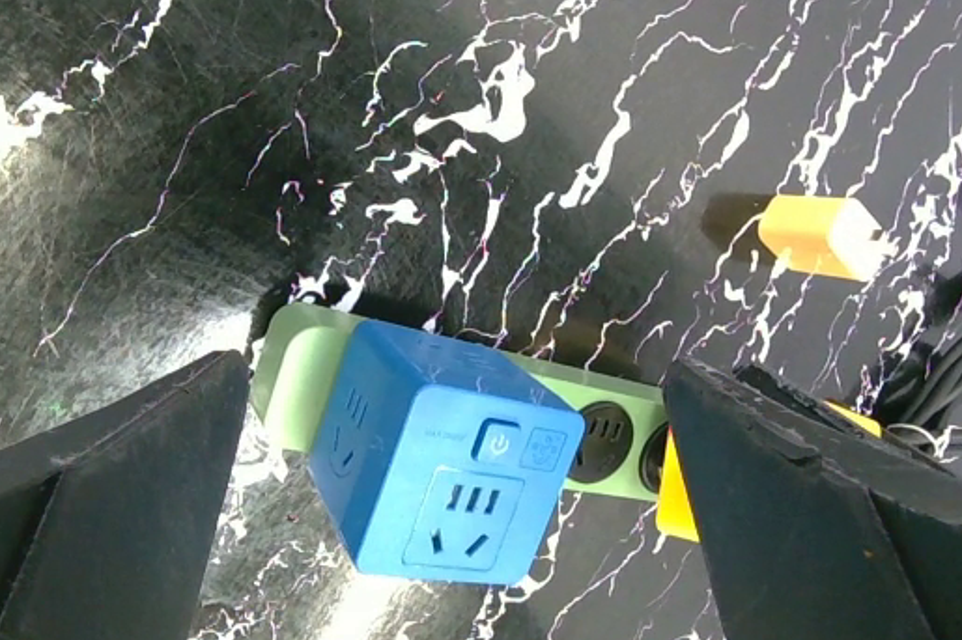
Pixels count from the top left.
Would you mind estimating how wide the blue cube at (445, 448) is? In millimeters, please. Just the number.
79
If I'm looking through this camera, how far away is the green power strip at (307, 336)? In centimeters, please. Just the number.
24.3
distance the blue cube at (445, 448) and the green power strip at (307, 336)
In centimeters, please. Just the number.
6.7
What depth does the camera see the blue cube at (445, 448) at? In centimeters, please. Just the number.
20.4
